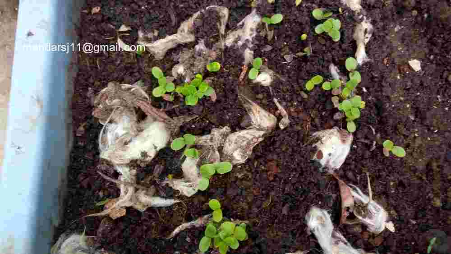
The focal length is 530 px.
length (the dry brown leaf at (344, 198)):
3.2 centimeters
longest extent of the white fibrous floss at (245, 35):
4.0 centimeters
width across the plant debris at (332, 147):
2.7 centimeters
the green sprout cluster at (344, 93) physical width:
2.5 centimeters
